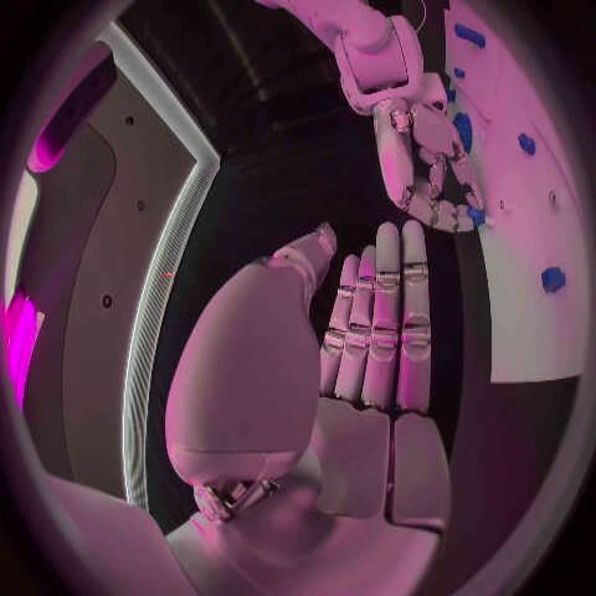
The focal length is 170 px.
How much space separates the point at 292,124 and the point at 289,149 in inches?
13.19

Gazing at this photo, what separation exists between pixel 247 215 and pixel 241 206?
0.120 m

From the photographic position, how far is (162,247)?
1.113 metres

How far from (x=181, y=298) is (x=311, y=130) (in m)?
1.376

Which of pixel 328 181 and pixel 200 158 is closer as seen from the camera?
pixel 328 181

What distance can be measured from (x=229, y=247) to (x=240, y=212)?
8.54 inches

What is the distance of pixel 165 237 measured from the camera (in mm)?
1136

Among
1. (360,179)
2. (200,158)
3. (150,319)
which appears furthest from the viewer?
(200,158)

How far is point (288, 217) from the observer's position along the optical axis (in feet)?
2.785

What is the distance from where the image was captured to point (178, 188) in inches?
47.93

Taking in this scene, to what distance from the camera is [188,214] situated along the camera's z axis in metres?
1.260

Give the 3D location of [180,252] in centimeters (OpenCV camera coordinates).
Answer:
(-102.7, -31.2, 120.1)

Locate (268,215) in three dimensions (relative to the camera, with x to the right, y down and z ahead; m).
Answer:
(-0.183, -0.381, 0.914)

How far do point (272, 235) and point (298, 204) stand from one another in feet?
0.638

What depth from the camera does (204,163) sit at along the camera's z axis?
135.9 centimetres

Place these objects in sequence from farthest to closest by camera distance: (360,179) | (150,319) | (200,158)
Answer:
(200,158) → (150,319) → (360,179)

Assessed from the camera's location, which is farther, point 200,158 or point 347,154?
point 200,158

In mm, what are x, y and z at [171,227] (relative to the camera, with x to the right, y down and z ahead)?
(-1130, -494, 1168)

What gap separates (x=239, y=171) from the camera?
1.217 m

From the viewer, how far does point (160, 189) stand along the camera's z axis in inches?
41.38

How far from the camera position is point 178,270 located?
118.7 cm

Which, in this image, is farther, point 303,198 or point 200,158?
point 200,158

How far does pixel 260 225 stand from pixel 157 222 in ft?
3.451
